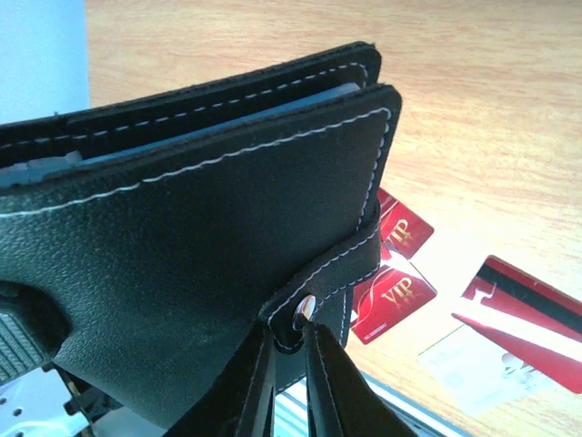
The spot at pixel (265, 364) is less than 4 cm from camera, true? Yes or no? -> no
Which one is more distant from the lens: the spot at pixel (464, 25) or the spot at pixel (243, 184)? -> the spot at pixel (464, 25)
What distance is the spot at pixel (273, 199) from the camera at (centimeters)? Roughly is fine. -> 7 cm
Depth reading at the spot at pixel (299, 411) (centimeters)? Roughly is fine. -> 37 cm
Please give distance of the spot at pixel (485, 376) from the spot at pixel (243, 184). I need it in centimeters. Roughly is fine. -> 27 cm
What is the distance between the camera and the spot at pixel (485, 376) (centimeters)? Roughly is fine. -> 26 cm
